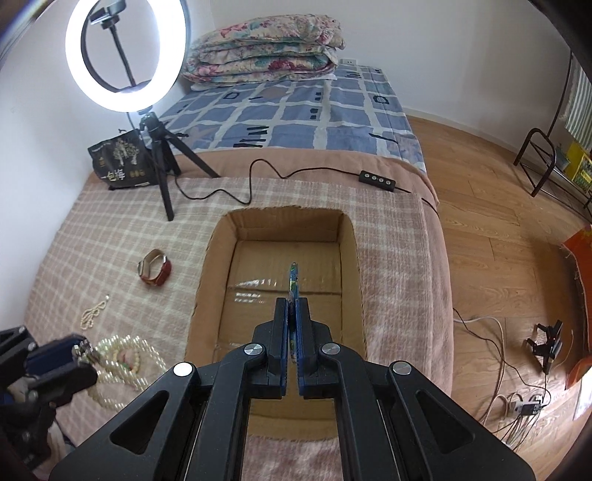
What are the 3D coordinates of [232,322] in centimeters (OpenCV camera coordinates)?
(-7.6, 9.8, 27.5)

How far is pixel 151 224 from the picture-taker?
0.388 metres

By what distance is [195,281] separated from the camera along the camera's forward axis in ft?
1.029

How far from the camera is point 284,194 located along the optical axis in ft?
1.283

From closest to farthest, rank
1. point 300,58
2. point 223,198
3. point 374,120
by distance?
point 223,198, point 374,120, point 300,58

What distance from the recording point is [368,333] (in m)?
0.253

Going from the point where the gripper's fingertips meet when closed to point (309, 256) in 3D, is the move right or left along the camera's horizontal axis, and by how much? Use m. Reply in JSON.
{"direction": "right", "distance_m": 0.023}

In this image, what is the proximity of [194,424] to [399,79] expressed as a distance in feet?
5.291

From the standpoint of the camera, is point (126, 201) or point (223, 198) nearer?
point (223, 198)

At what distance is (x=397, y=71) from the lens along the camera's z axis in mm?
972

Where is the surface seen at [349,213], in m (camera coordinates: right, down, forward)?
(0.092, -0.052, 0.355)

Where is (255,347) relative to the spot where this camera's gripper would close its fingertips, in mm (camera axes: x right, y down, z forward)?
(-14, 1, -51)

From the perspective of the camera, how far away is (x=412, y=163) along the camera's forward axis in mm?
447

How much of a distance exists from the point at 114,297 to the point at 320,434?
0.380 meters

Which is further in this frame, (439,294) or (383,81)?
(383,81)

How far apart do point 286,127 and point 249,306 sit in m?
0.482

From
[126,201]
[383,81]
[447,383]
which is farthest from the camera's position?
[383,81]

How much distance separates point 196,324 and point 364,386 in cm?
21.3

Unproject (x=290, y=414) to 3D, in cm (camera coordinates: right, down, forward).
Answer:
(-0.1, 19.1, 20.6)

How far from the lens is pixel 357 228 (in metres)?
0.339

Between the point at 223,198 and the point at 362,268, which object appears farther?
the point at 223,198

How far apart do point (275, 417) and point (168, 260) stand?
277 millimetres

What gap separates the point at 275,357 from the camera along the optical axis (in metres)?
0.074

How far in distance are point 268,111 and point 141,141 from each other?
16.46 inches

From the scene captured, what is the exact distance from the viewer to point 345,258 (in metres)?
0.284

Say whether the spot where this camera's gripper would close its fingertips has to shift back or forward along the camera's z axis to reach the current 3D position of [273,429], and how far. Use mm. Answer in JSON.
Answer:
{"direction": "forward", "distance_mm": 42}

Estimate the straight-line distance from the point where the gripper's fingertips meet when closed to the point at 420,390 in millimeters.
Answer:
87
